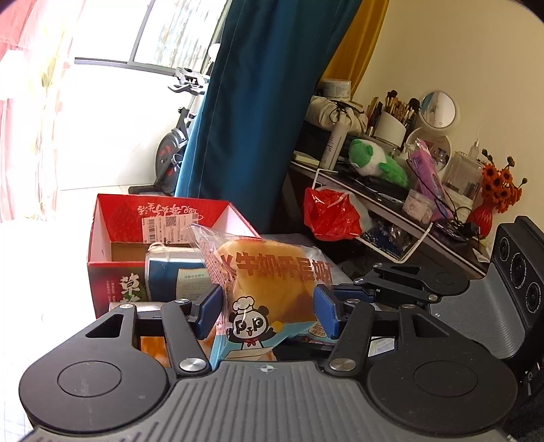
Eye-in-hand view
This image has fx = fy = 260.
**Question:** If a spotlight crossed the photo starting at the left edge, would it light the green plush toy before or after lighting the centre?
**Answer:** After

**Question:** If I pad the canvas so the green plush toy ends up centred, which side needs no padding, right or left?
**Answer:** Left

